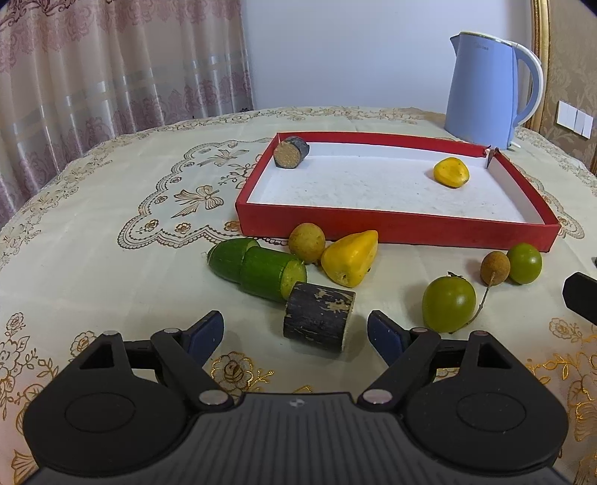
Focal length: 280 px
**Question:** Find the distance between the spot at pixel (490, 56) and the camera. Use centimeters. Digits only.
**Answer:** 31.8

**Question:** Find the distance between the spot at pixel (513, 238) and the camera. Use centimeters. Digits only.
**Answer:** 19.4

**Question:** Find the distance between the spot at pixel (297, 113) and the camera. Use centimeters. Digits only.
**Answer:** 55.2

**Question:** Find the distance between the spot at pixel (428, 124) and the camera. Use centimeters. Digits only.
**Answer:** 50.5

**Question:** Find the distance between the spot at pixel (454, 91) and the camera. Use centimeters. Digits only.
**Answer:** 42.3

